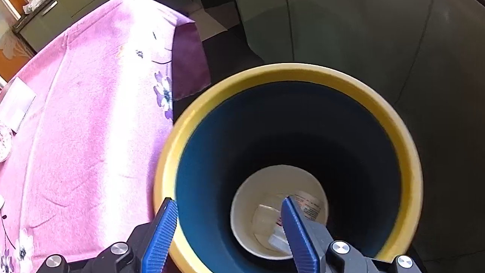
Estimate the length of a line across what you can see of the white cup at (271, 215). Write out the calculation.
True span: about 13.6 cm
Opposite edges: (241, 246), (312, 174)
Span in pixels = sqrt((312 - 241)^2 + (246 - 174)^2) = 101 px
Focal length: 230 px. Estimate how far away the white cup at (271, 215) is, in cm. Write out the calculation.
Distance from the camera = focal length * true span / span in pixels = 230 * 13.6 / 101 = 31.0 cm
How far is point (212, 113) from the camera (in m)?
0.239
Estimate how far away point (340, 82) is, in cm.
20.4
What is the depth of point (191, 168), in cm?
23.6
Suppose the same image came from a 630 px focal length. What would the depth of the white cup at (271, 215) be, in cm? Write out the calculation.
Distance from the camera = focal length * true span / span in pixels = 630 * 13.6 / 101 = 84.8 cm
